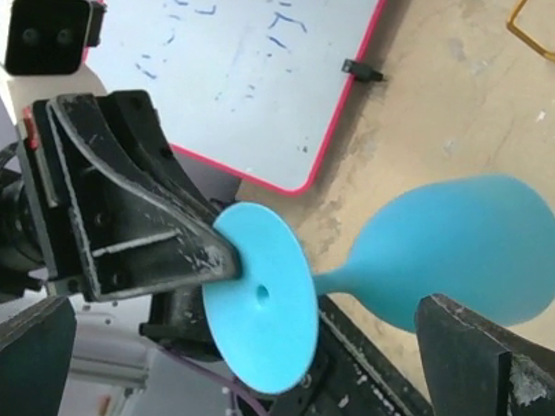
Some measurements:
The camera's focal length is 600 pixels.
Estimate the camera's range to pixel (100, 278). (Unit: millimetres) Answer in JSON.
Answer: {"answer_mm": 276}
Pixel (114, 404) — depth? (Unit: millimetres) Answer in JSON.
Answer: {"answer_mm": 980}
Need depth of pixel (57, 175) from the camera. (Unit: millimetres) Answer in JSON.
Answer: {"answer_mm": 276}
Which has more distance from the camera: pixel (355, 103) or pixel (249, 198)? Answer in JSON.
Answer: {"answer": "pixel (249, 198)"}
For the log: distance between pixel (349, 180) and pixel (100, 278)? (Unit: millimetres) Answer in JSON.
Answer: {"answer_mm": 381}
how far away is pixel (349, 180) from the camera in this shot
(Unit: millimetres) Answer in JSON.
Answer: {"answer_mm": 618}
Depth estimate for pixel (296, 56), please. (Unit: millimetres) Answer in JSON.
Answer: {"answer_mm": 630}
